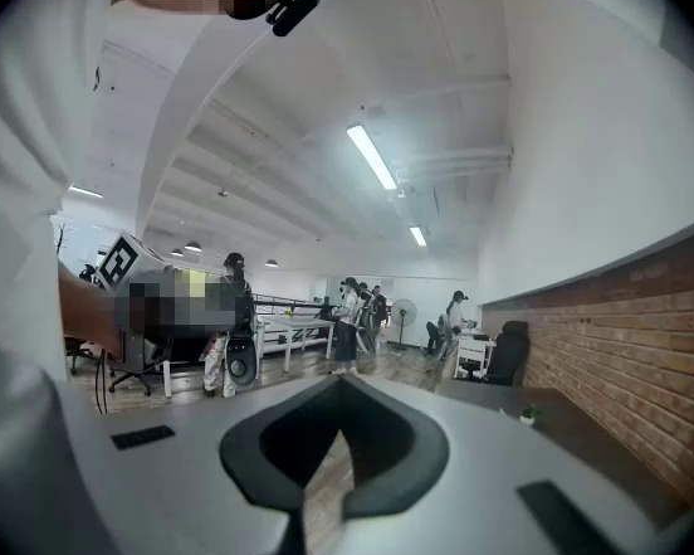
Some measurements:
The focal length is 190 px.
Find out if point 391,272 is farther than 2 metres from the camera
(yes/no) Answer: Yes.
Estimate the distance that separates point 405,266 and point 260,380. Answer: Roughly 4.77 metres.
Please compute the straight-line distance between point 428,120 and point 391,272. Answer: Roughly 4.39 metres.
distance camera point 405,266 Answer: Roughly 5.57 metres.
